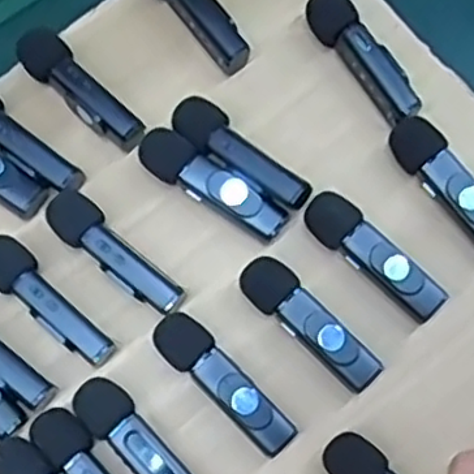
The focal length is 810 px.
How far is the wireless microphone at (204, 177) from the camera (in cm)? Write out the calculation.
Edges: (142, 138), (281, 230)
Real span across the line of sight ~ 6.7 cm
Span in pixels = sqrt((281 - 142)**2 + (230 - 138)**2) = 167 px
Depth = focal length * real span / span in pixels = 810 * 6.7 / 167 = 32.5 cm
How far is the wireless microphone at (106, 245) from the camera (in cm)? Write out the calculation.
Edges: (53, 197), (170, 312)
Real span across the line of sight ~ 6.5 cm
Span in pixels = sqrt((170 - 53)**2 + (312 - 197)**2) = 164 px
Depth = focal length * real span / span in pixels = 810 * 6.5 / 164 = 32.1 cm
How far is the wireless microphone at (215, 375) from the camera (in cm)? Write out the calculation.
Edges: (161, 320), (287, 445)
Real span across the line of sight ~ 6.8 cm
Span in pixels = sqrt((287 - 161)**2 + (445 - 320)**2) = 177 px
Depth = focal length * real span / span in pixels = 810 * 6.8 / 177 = 31.1 cm
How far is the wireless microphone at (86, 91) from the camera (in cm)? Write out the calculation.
Edges: (23, 34), (133, 147)
Real span across the line of sight ~ 6.6 cm
Span in pixels = sqrt((133 - 23)**2 + (147 - 34)**2) = 158 px
Depth = focal length * real span / span in pixels = 810 * 6.6 / 158 = 33.8 cm
